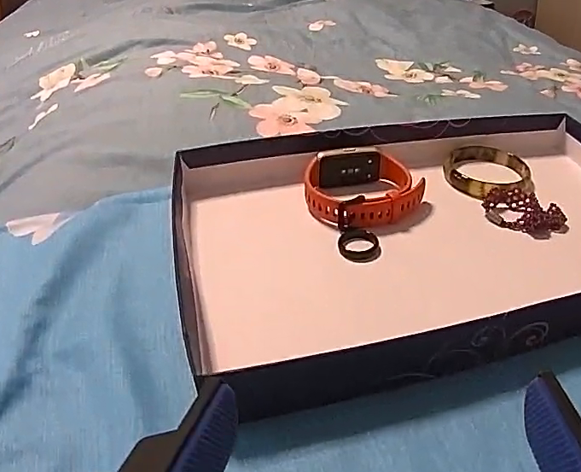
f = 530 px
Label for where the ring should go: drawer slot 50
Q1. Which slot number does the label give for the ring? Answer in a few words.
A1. Drawer slot 50.

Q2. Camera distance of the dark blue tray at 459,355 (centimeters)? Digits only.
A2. 20.4

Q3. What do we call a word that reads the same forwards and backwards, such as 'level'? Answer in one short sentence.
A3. It is called a palindrome.

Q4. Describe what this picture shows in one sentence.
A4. A shallow dark-edged box holding a smartwatch, a ring, a bangle and a beaded accessory sits on floral bedding.

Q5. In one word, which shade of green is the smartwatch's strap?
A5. Orange

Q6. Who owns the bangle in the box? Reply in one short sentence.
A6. The photo can't tell me who owns the bangle.

